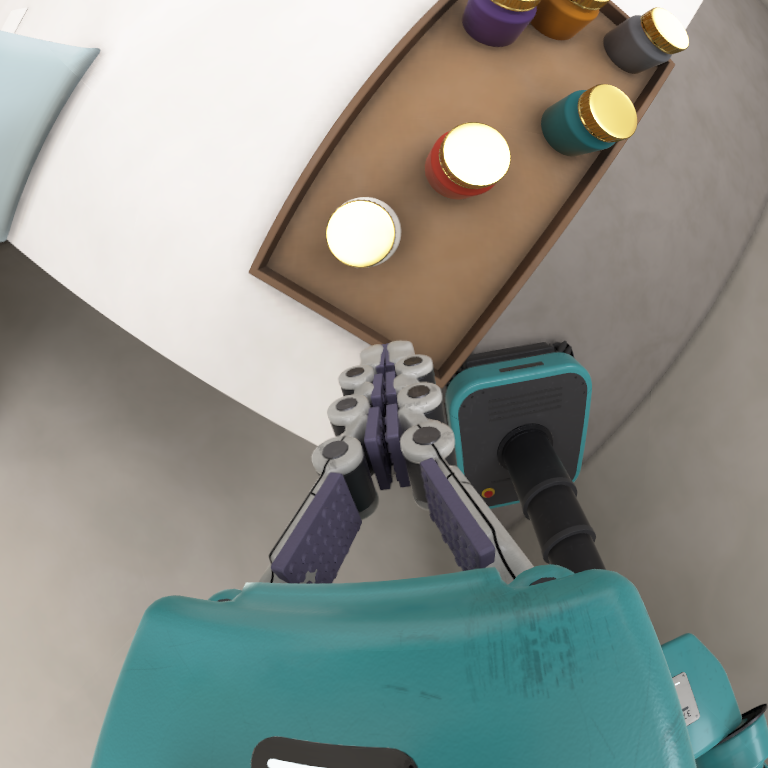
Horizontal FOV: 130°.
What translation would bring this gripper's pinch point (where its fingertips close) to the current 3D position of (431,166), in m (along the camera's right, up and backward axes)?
(0.033, 0.161, -0.066)

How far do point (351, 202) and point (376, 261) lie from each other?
4.4 centimetres

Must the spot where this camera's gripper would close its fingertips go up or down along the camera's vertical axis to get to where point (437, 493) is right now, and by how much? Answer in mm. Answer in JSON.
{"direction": "down", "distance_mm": 27}

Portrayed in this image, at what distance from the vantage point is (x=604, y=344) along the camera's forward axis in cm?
109.9

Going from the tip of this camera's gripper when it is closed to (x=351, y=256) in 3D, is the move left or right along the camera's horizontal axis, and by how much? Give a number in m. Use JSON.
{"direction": "left", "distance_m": 0.025}

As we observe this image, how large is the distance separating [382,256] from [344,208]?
0.138ft

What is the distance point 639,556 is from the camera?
0.87 meters

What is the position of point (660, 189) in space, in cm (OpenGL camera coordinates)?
(101.1, 71.1, -80.2)

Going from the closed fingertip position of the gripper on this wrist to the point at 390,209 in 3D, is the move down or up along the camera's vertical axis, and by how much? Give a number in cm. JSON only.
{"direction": "up", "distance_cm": 12.8}

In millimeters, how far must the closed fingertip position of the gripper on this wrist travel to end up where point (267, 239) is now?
206

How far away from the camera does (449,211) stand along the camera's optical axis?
0.914ft

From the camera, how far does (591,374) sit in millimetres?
1159

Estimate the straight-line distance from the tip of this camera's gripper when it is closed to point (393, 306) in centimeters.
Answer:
18.8

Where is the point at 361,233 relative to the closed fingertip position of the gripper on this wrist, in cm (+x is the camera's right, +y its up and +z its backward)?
(-1.8, 9.9, -6.1)

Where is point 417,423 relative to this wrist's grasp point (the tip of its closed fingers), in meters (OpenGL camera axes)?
(0.007, -0.013, 0.049)

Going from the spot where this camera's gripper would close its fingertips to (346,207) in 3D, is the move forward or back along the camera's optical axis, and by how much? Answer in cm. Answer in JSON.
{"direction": "forward", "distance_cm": 5.3}

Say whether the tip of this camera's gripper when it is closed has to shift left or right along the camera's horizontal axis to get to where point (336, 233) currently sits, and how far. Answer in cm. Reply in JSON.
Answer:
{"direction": "left", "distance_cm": 3.5}

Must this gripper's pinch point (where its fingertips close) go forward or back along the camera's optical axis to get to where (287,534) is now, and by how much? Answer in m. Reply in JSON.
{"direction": "back", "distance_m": 0.079}

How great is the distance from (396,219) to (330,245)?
57 millimetres

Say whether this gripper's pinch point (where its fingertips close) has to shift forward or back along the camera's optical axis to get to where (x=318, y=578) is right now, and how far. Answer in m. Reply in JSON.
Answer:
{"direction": "back", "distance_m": 0.077}
